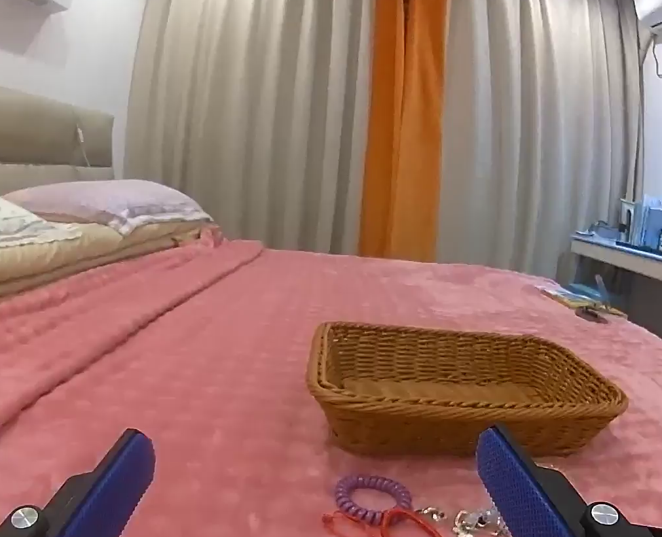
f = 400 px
Can you tell how far pixel [78, 464] is from the camera in meters? -> 0.231 meters or so.
How much larger is the depth of pixel [137, 284] than that of pixel [540, 411] in meters? -> My estimate is 0.490 meters.
In the actual world, pixel [428, 208] is how far from pixel [78, 464] in meters? -> The distance is about 2.071 meters.
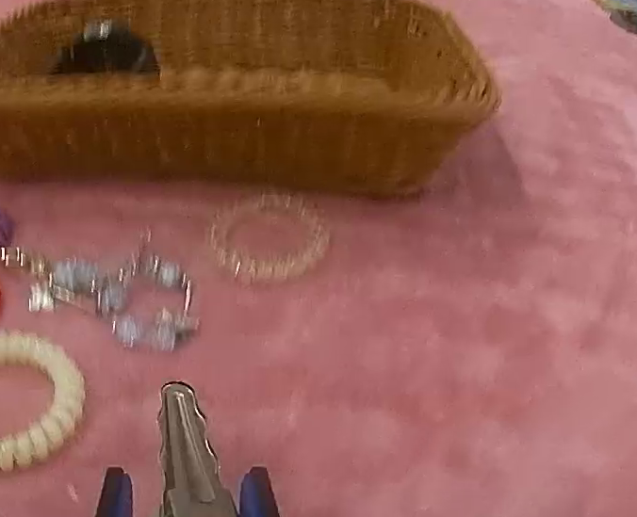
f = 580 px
Can you tell how far pixel [136, 111] is from the camera in meters? -> 0.225 meters or so.
In the actual world, pixel [610, 483] is how far from pixel [136, 111] in meters? -> The distance is about 0.223 meters.
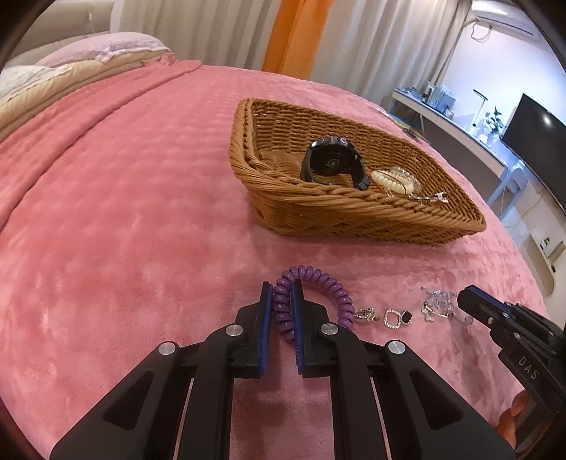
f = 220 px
Can you tell how far pixel [340, 216] is from the camera in meters? -> 0.141 meters or so.
In the actual world, pixel [160, 323] is how far from pixel [368, 221] in meters? -> The distance is about 0.154 meters.
